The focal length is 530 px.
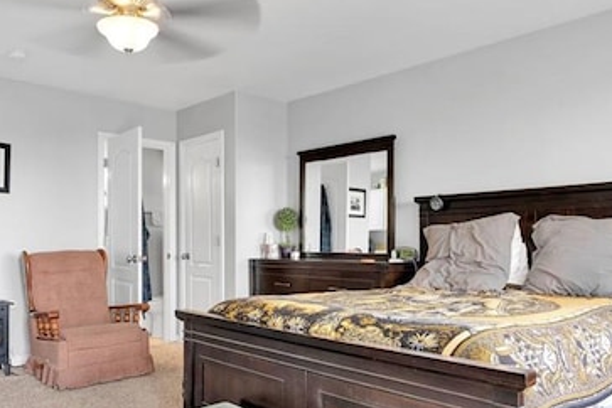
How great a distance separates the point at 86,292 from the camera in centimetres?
428

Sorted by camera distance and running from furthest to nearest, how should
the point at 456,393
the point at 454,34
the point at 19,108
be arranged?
the point at 19,108 > the point at 454,34 > the point at 456,393

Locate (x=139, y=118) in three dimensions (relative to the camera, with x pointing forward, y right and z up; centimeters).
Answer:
(537, -172, 87)

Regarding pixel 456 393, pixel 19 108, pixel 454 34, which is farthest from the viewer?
pixel 19 108

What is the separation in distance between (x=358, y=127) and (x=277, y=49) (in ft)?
3.88

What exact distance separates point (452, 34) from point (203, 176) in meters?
2.70

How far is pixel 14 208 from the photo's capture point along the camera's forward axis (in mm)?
4388

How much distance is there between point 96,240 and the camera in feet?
16.2

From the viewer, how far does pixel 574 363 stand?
194 centimetres

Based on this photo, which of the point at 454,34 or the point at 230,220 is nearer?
the point at 454,34

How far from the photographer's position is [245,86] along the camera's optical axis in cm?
490

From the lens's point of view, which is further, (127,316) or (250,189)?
(250,189)

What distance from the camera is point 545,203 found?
3629 mm

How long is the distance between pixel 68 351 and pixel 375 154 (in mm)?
2899

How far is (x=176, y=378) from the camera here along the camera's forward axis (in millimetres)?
3960

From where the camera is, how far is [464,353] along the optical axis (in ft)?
5.62

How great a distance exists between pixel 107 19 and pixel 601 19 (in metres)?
2.94

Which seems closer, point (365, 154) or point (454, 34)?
point (454, 34)

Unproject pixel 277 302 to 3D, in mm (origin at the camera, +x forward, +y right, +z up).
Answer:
(2506, -142, -469)

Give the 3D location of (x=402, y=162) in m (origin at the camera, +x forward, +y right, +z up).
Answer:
(4.49, 0.77, 0.33)

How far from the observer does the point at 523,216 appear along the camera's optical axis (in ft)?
12.2

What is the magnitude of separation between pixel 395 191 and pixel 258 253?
1.44m

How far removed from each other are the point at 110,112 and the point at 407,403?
4337 millimetres
